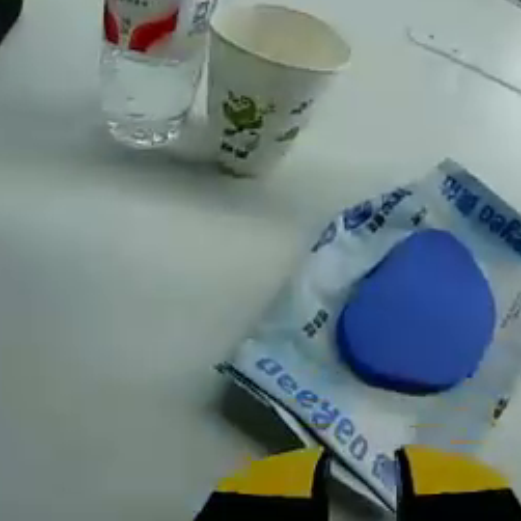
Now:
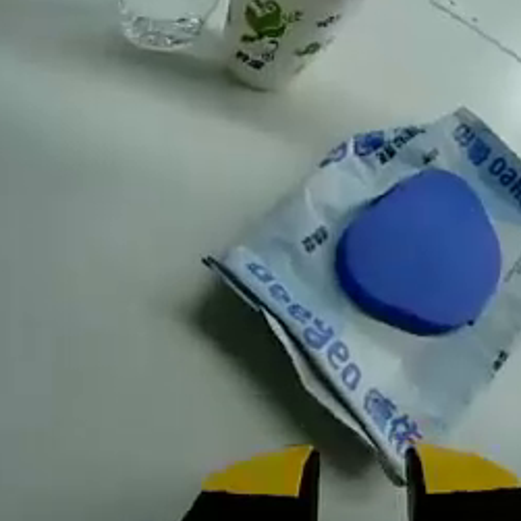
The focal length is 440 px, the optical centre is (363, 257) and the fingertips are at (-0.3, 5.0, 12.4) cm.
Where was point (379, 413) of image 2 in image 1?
[387, 475]
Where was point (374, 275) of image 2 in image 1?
[374, 348]
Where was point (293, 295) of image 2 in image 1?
[300, 382]
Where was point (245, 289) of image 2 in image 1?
[256, 387]
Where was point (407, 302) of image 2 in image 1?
[407, 368]
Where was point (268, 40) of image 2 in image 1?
[248, 132]
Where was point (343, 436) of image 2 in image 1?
[356, 497]
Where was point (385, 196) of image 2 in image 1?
[378, 266]
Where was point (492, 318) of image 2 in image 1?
[490, 367]
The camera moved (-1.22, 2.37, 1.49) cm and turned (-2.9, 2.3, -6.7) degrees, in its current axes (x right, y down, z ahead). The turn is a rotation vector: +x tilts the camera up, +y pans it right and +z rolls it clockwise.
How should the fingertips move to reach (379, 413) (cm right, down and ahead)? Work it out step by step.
Match in image 1: (387, 475)
Lens distortion: too large to triangulate
Depth by eye ≈ 14.5 cm
Right of the camera ≈ 0.6 cm
Down from the camera ≈ 5.4 cm
From the fingertips = (right, down, depth) − fingertips = (0.6, 5.4, 14.5) − (-0.3, 5.0, 12.4) = (0.9, 0.4, 2.1) cm
Would the fingertips close on that exact spot? no
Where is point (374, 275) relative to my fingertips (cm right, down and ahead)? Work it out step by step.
Match in image 1: (374, 348)
Lens distortion: small
Without the rotation = (374, 348) rotated by (2.9, -2.3, 6.7) degrees = (347, 325)
Shift in y = 325 − 275 = 50 px
Pixels from centre = 325 − 257 = 68 px
Depth = (focal length × move down − pixels from centre × move ahead) ÷ shift = (440 × 2.37 − 68 × 1.49) ÷ 50 = (1042.8 − 101.32) ÷ 50 = 941.48 ÷ 50 = 18.8 cm
Right of the camera = (x − centre x) × depth ÷ focal length = (374 − 363) × 18.8 ÷ 440 = 0.5 cm
Down from the camera = (y − centre y) × depth ÷ focal length = (275 − 257) × 18.8 ÷ 440 = 0.8 cm
From the fingertips = (right, down, depth) − fingertips = (0.5, 0.8, 18.8) − (-0.3, 5.0, 12.4) = (0.8, -4.2, 6.4) cm
Would the fingertips close on that exact spot? no
